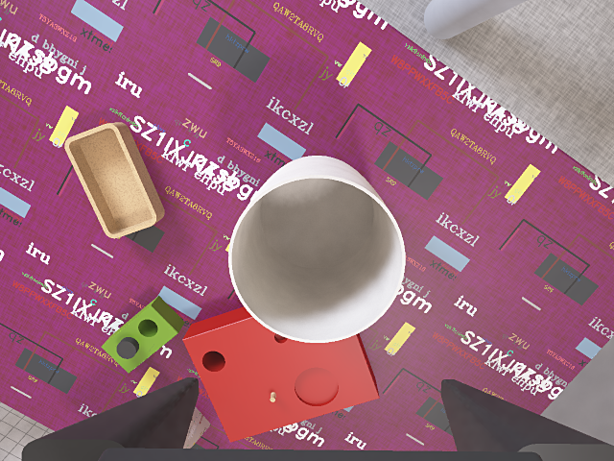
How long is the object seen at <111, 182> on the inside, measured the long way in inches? 3.5 in
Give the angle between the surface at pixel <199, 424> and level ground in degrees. 90 deg
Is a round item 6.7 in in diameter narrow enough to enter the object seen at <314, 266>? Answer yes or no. no
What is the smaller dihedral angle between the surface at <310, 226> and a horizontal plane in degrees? 0 deg
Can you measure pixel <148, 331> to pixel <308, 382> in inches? 6.5 in
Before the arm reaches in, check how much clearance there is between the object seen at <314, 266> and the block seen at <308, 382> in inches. 0.4 in
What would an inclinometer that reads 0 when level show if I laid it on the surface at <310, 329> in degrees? 90 deg
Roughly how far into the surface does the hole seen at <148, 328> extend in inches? 0.8 in
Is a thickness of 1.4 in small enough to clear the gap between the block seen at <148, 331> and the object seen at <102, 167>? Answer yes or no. yes
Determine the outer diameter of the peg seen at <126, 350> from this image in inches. 0.7 in
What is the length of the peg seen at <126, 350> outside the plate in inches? 0.3 in
